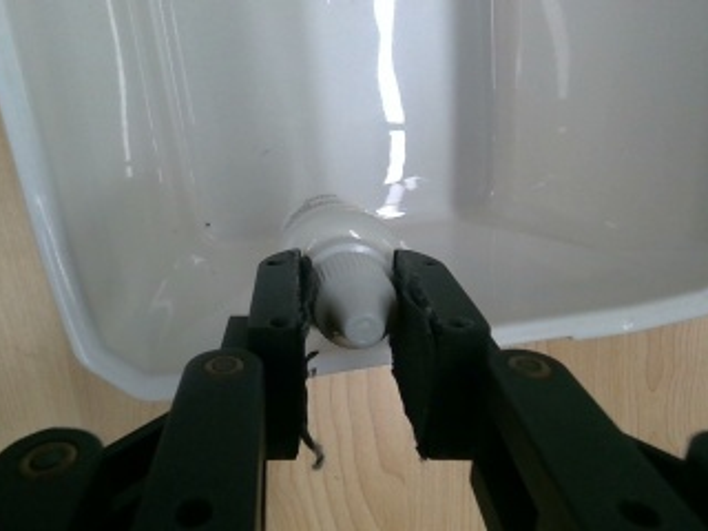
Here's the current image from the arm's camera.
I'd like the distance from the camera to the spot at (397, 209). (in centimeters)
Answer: 24.3 centimeters
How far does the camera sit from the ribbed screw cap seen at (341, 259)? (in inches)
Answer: 4.1 inches
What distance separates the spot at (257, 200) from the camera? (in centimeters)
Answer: 23.0 centimeters
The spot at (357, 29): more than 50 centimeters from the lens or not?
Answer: no
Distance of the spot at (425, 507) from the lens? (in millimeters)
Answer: 294 millimeters
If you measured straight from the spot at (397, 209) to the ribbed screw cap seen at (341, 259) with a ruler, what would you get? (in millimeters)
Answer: 144 millimeters
